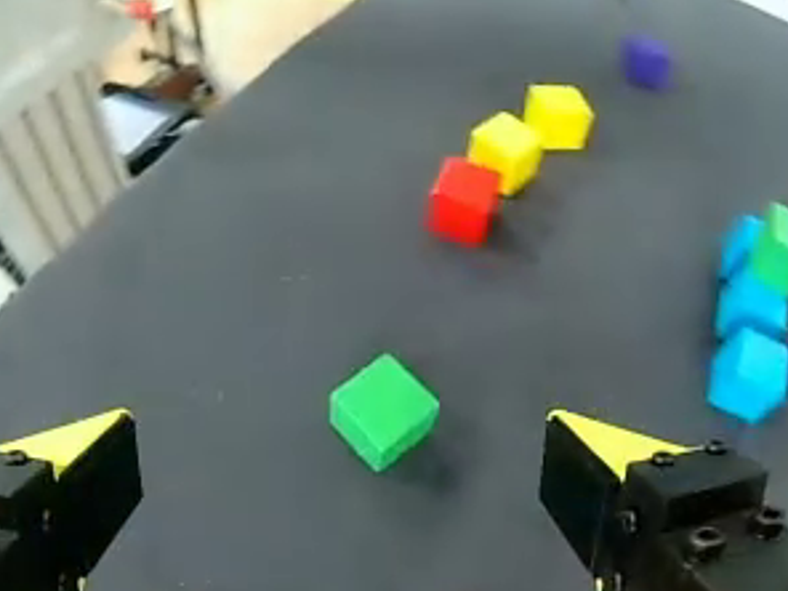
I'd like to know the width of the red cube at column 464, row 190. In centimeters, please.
Around 3.3 cm
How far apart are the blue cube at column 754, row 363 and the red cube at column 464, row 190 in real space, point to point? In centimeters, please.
Around 16.9 cm
